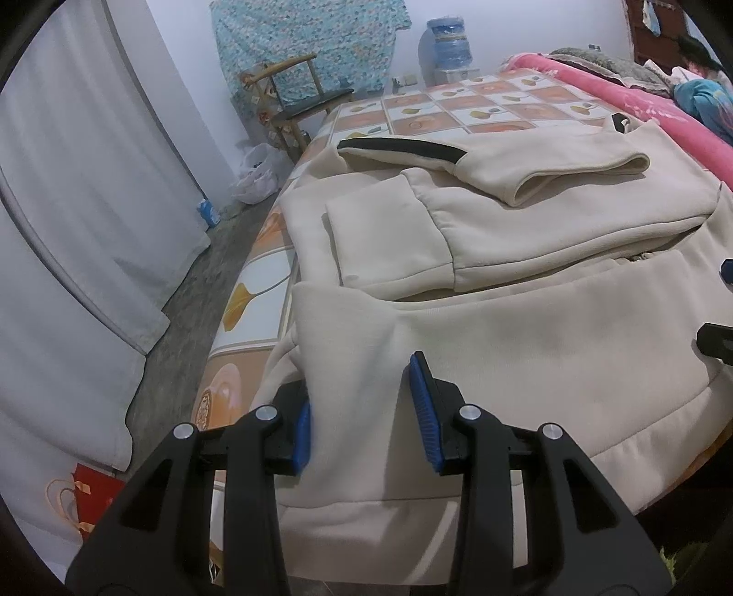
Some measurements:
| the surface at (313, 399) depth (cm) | 9 |
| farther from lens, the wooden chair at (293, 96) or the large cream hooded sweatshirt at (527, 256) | wooden chair |
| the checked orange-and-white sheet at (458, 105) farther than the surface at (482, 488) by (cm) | 35 |
